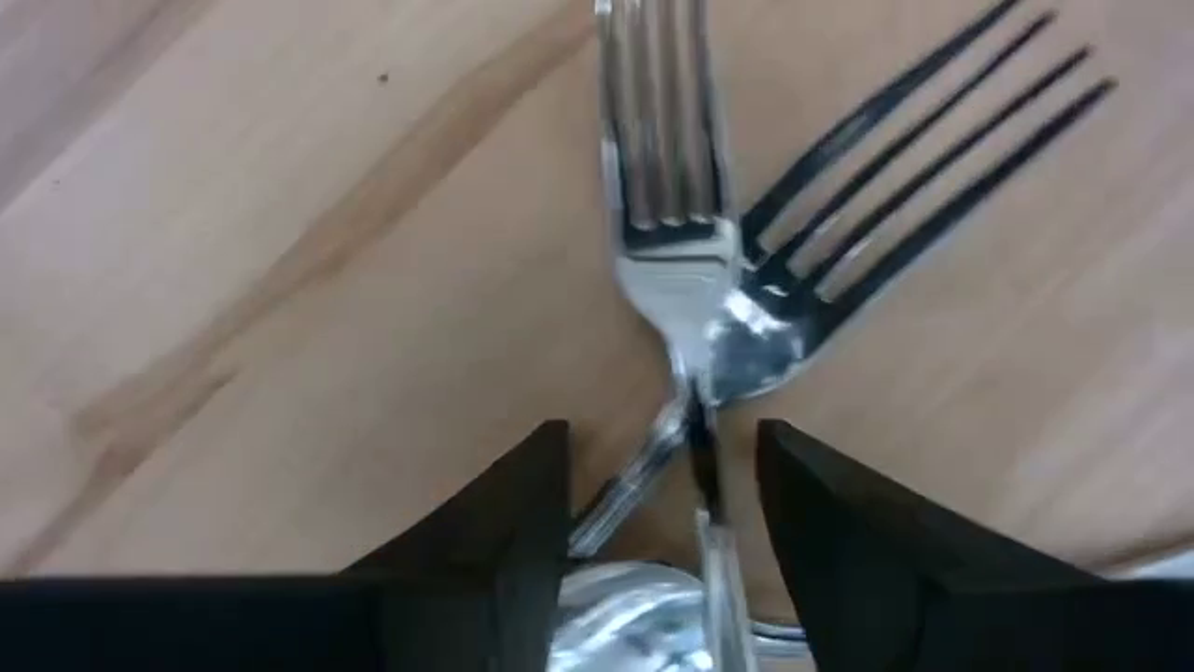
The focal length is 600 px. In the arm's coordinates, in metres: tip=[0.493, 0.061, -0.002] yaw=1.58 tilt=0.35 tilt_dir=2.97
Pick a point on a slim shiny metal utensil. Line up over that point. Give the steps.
Slim shiny metal utensil: at (678, 239)
Where the gripper would land: (656, 440)
Gap right in the image: about 0.002 m
Gap up in the image: about 0.035 m
Image right, in the arm's axes = (cos(yaw), sin(yaw)) = (cos(1.58), sin(1.58)) = (-0.009, 1.000)
Image up, in the arm's axes = (-sin(yaw), cos(yaw)) = (-1.000, -0.009)
Move = gap right * image right + gap up * image up = 0.002 * (-0.009, 1.000) + 0.035 * (-1.000, -0.009) = (-0.035, 0.002) m
Target = tip + move = (0.493, 0.061) + (-0.035, 0.002) = (0.458, 0.063) m
Distance to move = sqrt((-0.035)^2 + 0.002^2) = 0.035 m
Lined up to begin with (within 0.02 m)? 0.035 >= 0.02, so no
